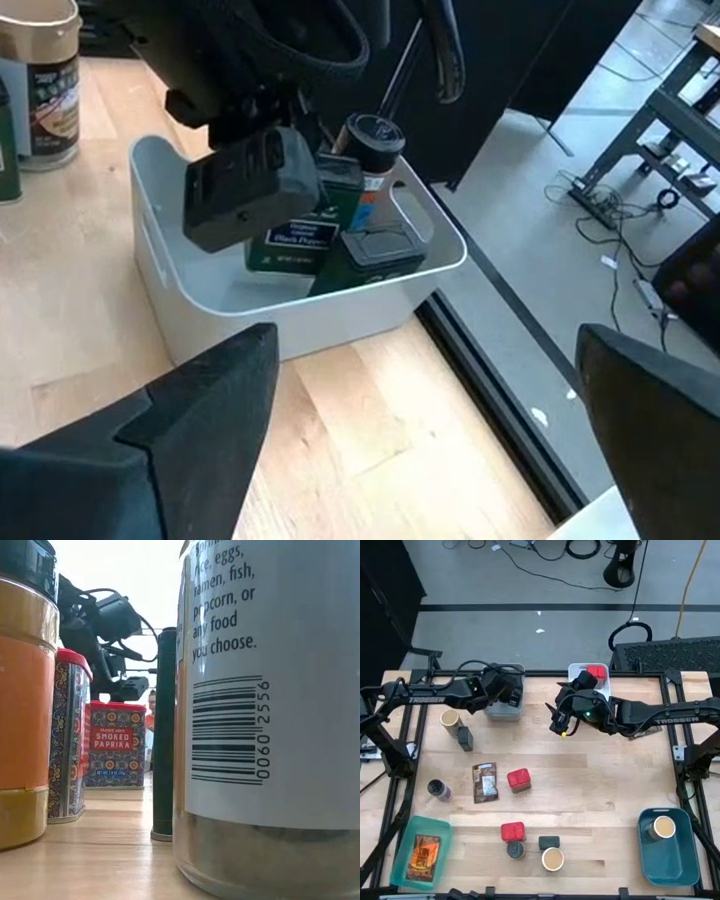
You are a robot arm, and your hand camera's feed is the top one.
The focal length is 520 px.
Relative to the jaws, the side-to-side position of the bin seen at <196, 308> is 9.9 centimeters left.
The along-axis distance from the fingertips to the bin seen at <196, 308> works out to 13.0 centimeters.
